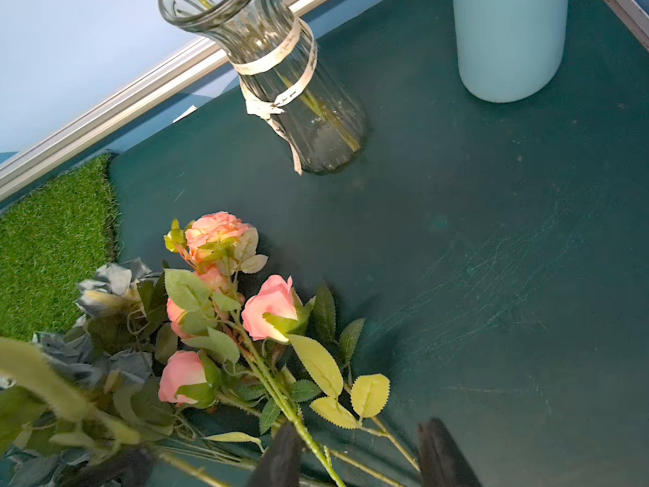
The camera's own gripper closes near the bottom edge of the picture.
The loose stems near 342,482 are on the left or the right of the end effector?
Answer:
Left
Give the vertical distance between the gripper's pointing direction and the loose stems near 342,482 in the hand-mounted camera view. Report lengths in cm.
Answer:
Down by 22.8 cm
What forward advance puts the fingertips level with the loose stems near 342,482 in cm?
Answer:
Approx. 13.4 cm
